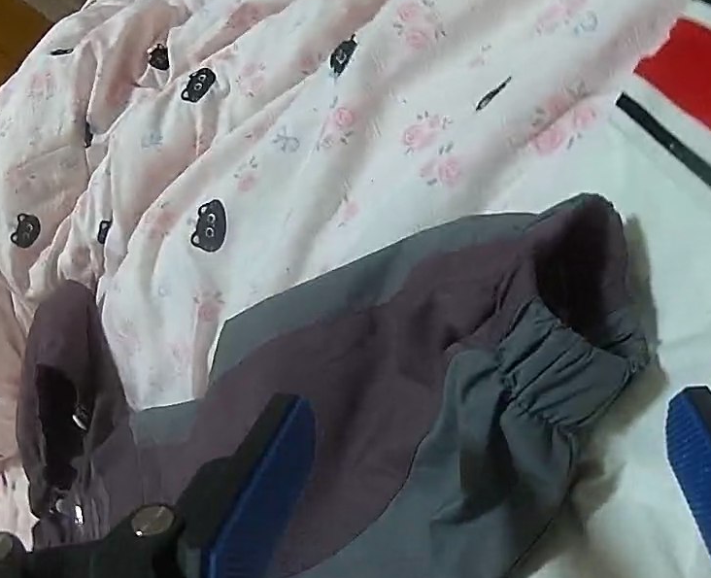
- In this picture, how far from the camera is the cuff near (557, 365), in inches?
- 5.5 in or so.
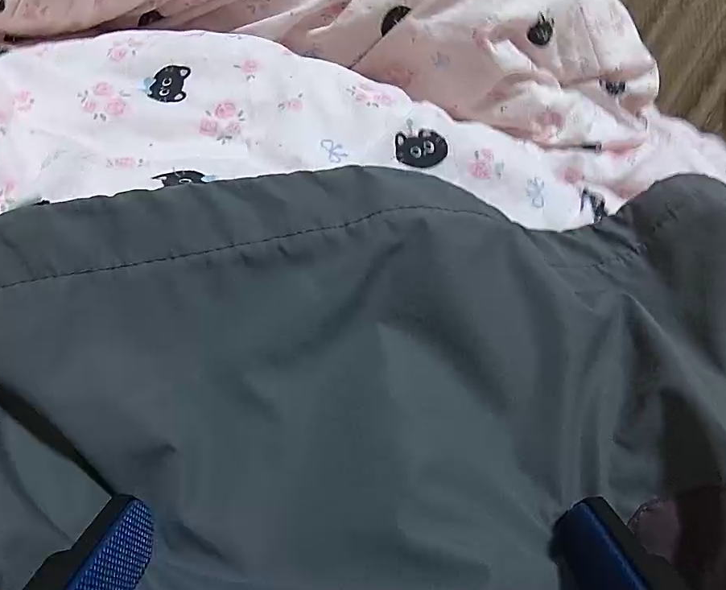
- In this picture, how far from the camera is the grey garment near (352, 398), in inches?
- 4.3 in or so.
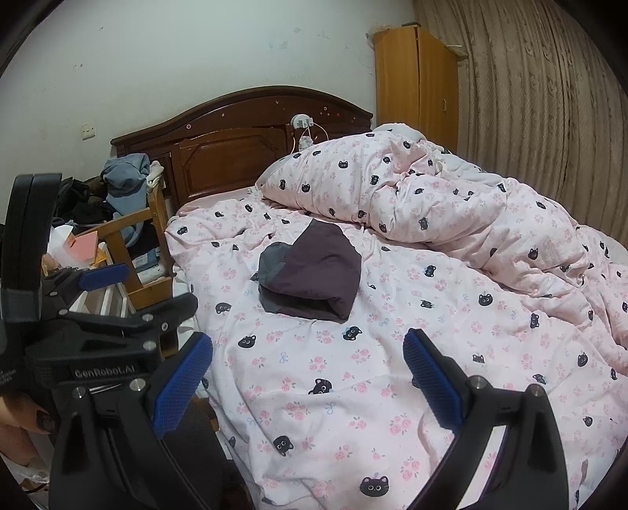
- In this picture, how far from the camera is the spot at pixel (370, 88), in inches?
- 59.6 in or so.
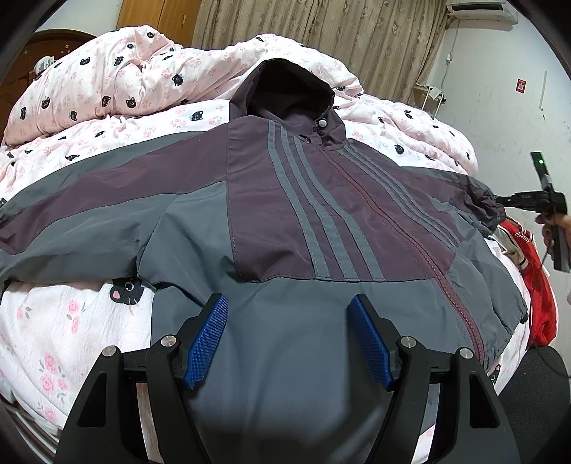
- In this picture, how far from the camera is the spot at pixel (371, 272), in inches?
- 5.1 in or so.
